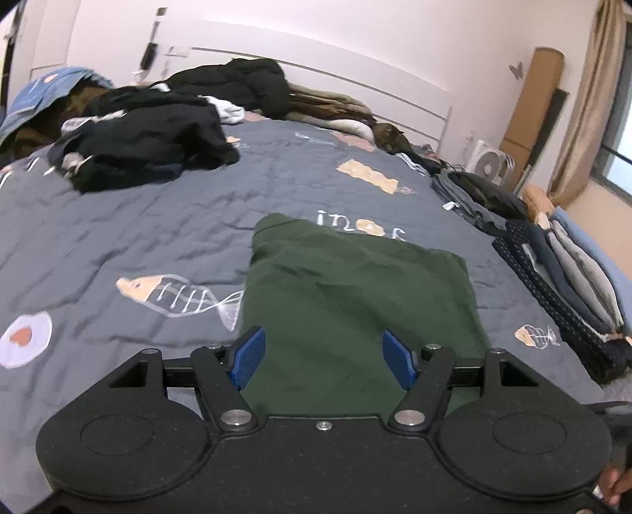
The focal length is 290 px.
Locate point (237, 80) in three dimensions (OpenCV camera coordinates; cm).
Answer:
(-41.8, -87.3, 120.1)

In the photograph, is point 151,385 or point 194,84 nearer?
point 151,385

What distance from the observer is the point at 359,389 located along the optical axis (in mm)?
219

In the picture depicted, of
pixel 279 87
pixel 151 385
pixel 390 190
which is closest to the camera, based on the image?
pixel 151 385

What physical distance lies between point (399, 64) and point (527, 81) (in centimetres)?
102.2

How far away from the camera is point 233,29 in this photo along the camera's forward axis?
128.4 cm

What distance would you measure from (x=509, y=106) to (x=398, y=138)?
1.16 m

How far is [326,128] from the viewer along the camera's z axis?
4.595ft

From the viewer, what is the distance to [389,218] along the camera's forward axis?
632 mm

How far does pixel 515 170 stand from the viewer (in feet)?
5.51

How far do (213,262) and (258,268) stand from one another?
0.07 metres

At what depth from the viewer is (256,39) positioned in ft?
4.39

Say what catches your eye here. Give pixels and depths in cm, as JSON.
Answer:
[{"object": "grey quilted bedspread", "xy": [138, 229], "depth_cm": 32.9}, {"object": "headboard", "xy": [356, 75], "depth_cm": 152.8}, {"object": "cat", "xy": [389, 137], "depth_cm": 145.2}, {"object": "dark green garment", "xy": [356, 301], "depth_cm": 29.2}]

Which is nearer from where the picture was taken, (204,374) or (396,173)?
(204,374)

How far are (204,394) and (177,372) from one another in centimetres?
2.5

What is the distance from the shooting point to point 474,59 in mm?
1502

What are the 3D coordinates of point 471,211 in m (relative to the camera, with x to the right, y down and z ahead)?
(0.448, -0.149, 0.807)

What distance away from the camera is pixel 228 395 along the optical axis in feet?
0.23
